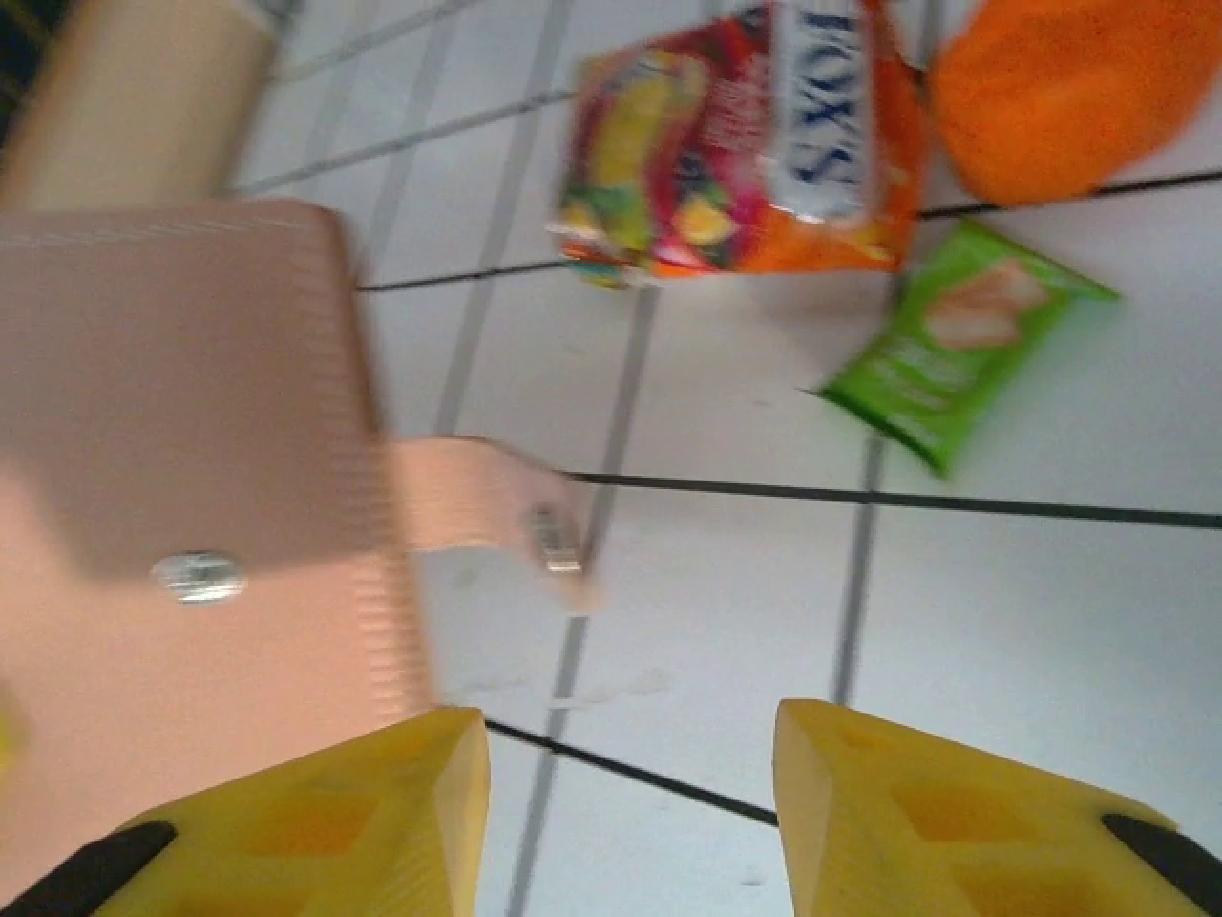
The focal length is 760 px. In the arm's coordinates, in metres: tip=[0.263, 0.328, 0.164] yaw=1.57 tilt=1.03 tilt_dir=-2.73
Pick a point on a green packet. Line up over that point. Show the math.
Green packet: at (986, 297)
Going straight down, the gripper lands at: (927, 780)
Gap right in the picture ≈ 0.045 m
Gap up in the picture ≈ 0.128 m
Picture right, in the arm's axes = (cos(yaw), sin(yaw)) = (cos(1.57), sin(1.57)) = (0.001, 1.000)
Picture up, in the arm's axes = (-sin(yaw), cos(yaw)) = (-1.000, 0.001)
Move = gap right × picture right + gap up × picture up = 0.045 × (0.001, 1.000) + 0.128 × (-1.000, 0.001) = (-0.128, 0.045) m
Goal = tip + move = (0.263, 0.328) + (-0.128, 0.045) = (0.135, 0.373) m
Length of the move = √((-0.128)² + 0.045²) = 0.136 m
Already lined up (within 0.02 m)? 0.136 ≥ 0.02, so no
